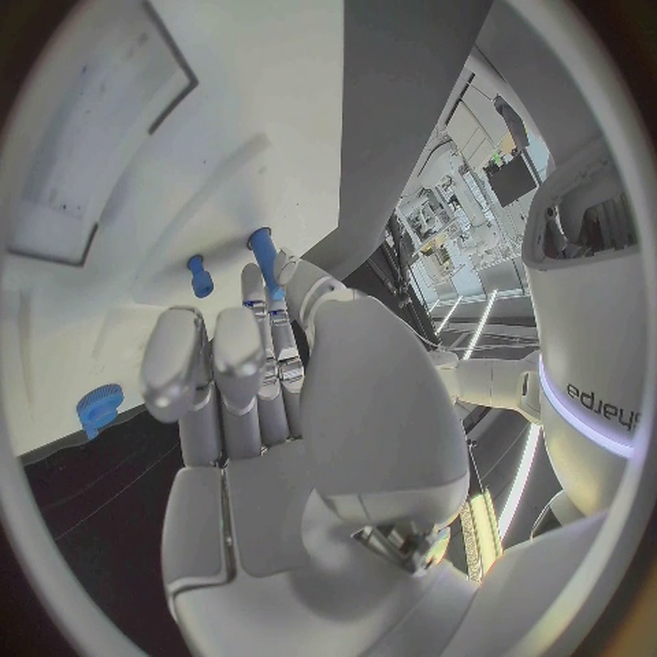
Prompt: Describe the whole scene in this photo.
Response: A grey-white robotic hand with several fingers reaches over a pale work surface that has some blue plastic parts on it. On the right is a white robot body with a glowing light strip and dark lettering. A cluttered room with bright strip lights is visible in the background.

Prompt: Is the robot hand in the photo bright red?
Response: No, the hand is grey-white.

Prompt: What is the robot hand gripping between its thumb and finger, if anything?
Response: A blue peg-like piece

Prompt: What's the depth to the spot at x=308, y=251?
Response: 24.3 centimeters

